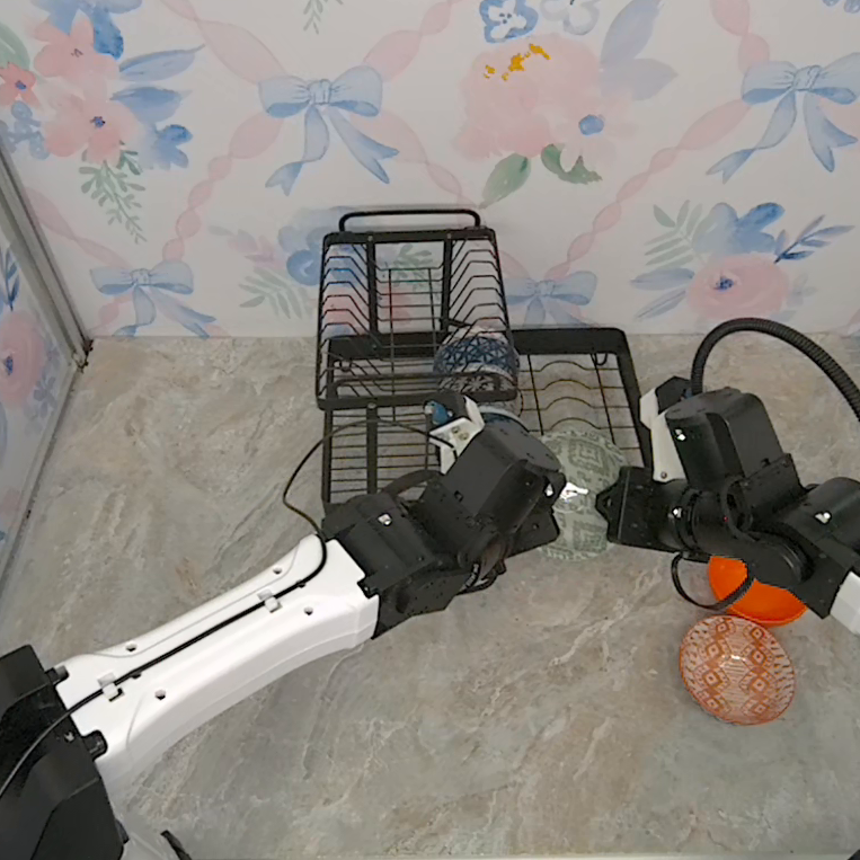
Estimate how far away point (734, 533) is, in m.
0.569
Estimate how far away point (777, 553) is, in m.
0.539
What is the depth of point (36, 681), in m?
0.438
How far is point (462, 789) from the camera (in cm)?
84.3
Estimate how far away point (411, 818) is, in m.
0.826
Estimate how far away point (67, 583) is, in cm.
98.4
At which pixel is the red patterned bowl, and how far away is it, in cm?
(736, 670), 90.4 cm
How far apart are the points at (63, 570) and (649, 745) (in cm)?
69.3
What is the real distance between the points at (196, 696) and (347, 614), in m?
0.096
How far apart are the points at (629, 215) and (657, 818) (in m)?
0.715
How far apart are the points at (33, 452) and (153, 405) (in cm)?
18.2
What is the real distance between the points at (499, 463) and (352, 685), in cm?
45.9
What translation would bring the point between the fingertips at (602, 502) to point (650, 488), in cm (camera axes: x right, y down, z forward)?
2.0, -2.0, -9.9
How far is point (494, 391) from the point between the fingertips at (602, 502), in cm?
15.3
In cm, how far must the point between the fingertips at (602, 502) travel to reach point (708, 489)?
19.5
